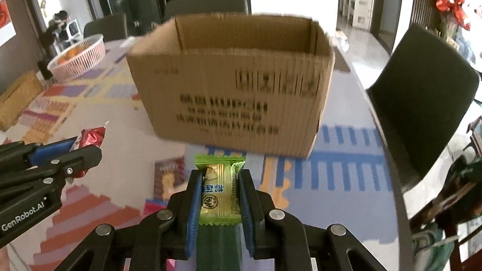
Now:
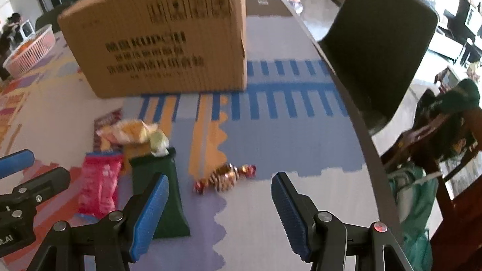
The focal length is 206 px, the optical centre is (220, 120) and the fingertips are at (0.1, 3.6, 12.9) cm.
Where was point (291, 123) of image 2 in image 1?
[344, 196]
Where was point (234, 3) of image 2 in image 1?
[322, 86]
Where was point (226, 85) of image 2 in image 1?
[293, 152]
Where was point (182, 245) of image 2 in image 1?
out of view
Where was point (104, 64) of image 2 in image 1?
[173, 111]
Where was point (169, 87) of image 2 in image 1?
[237, 144]
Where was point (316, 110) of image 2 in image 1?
[367, 184]
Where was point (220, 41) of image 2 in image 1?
[300, 118]
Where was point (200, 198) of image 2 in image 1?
[259, 261]
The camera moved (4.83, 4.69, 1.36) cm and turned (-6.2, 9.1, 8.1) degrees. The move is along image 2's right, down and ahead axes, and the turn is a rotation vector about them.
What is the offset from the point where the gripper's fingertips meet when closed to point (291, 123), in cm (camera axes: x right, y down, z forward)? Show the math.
In image 1: (344, 196)
Lens distortion: too large to triangulate
Depth by eye ≈ 22.7 cm
Right of the camera ≈ 8.2 cm
Down from the camera ≈ 0.4 cm
From the fingertips = (right, down, depth) − fingertips = (8.2, 0.4, 22.7) − (0.1, 3.6, 12.9) = (8.1, -3.2, 9.8) cm
Is that point where the fingertips would close? no
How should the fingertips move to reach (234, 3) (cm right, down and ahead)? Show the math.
In image 1: (322, 86)
Lens distortion: too large to triangulate
Depth by eye ≈ 16.9 cm
Right of the camera ≈ 1.4 cm
Down from the camera ≈ -10.8 cm
From the fingertips = (right, down, depth) − fingertips = (1.4, -10.8, 16.9) − (0.1, 3.6, 12.9) = (1.3, -14.4, 4.0) cm
Is that point where the fingertips would close? no
